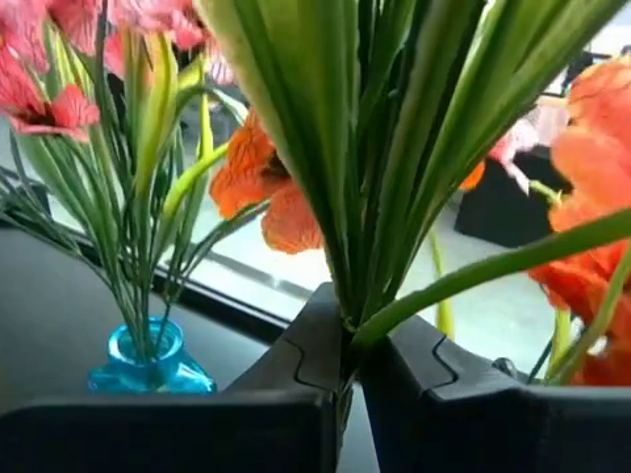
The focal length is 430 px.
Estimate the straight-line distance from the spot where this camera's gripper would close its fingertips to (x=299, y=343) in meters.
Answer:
0.039

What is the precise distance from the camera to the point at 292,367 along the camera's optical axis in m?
0.065

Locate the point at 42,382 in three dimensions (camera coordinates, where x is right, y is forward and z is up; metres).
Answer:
(-0.247, 0.386, -0.133)

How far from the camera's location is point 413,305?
0.248 feet

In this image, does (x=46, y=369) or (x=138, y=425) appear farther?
(x=46, y=369)

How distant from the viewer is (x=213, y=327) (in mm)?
477

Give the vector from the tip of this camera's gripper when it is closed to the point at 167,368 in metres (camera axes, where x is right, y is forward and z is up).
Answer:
(-0.103, 0.158, -0.064)

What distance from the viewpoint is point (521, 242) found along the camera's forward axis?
8.162 ft

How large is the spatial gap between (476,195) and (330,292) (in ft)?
8.606

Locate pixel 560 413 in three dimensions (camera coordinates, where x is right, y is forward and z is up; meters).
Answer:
(0.020, 0.034, -0.014)

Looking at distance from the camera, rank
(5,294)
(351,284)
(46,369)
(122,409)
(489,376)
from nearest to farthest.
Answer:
(122,409)
(489,376)
(351,284)
(46,369)
(5,294)

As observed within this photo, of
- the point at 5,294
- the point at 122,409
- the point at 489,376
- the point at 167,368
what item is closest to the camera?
the point at 122,409

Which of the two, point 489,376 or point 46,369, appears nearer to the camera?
point 489,376

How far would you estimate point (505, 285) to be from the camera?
7.154 ft

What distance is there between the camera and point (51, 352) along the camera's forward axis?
41.7cm

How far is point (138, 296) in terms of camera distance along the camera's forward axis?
0.704 ft

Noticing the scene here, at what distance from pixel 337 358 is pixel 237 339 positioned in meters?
0.418

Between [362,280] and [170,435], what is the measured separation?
5.6 cm

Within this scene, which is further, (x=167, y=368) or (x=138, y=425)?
(x=167, y=368)

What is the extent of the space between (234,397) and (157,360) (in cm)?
25.2

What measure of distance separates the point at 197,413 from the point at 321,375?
0.031 metres

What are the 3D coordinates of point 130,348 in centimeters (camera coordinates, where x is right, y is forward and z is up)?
(-11.6, 26.7, -7.0)

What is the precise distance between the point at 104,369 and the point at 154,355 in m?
0.049

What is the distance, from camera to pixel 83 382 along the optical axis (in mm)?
390

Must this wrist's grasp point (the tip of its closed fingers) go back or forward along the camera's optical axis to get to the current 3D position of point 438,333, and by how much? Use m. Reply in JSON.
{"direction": "back", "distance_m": 0.032}

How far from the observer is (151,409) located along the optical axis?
0.112 feet
